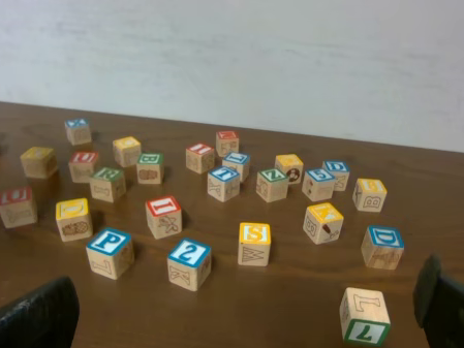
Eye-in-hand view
Q1. Horizontal and vertical move so the jaws point at the cube at pixel <363, 310>? Reply in plain English.
A1. Roughly 9.2 cm to the right and 12.5 cm down.

Q2. What's the straight-line gap from fingertip to the yellow block at pixel <73, 208>? Reply in plain English.
A2. About 30.1 cm straight-line.

Q3. How far in front of the end effector tip, along its axis, is the cube at pixel <363, 310>? Reply in plain English.
A3. Something like 12.4 cm.

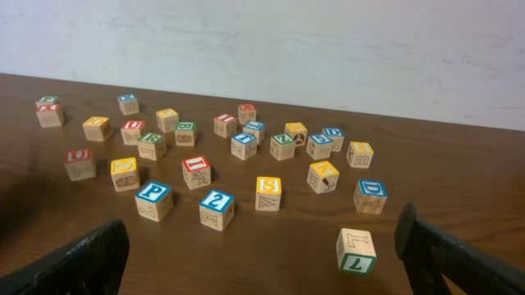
Q4. Horizontal and vertical move so the jaws point at the cube at pixel <354, 246>? Reply in plain English.
A4. Roughly 9.2 cm to the right and 12.5 cm down.

Q5. What's the straight-line gap from fingertip to the yellow block at pixel <123, 165>? Reply in plain English.
A5. About 30.2 cm straight-line.

Q6. How far in front of the end effector tip, along its axis, is the cube at pixel <354, 246>? Reply in plain English.
A6. Something like 12.4 cm.

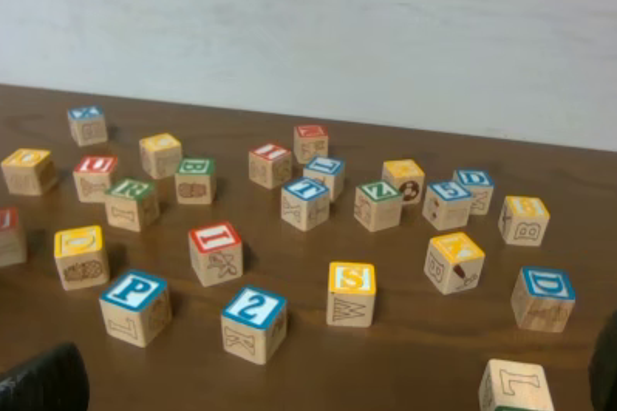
Q7. Horizontal and vertical move so the jaws point at the cube at pixel <514, 391>? Reply in plain English.
A7. Roughly 9.2 cm to the right and 12.5 cm down.

Q8. What's the straight-line gap from fingertip to the yellow block at pixel <78, 240>? Reply in plain English.
A8. About 30.2 cm straight-line.

Q9. How far in front of the end effector tip, along its axis, is the cube at pixel <514, 391>? Reply in plain English.
A9. Something like 12.5 cm.

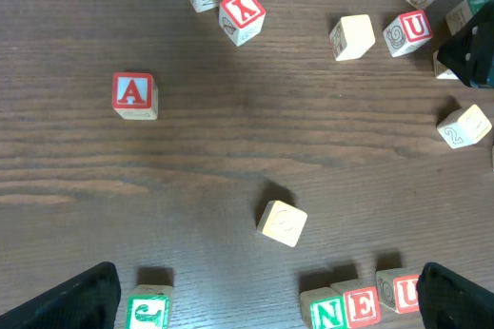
Q10. What's the straight-line gap from fingertip to the plain-faced cube at pixel <465, 126>? Reply in plain English.
A10. About 29.2 cm straight-line.

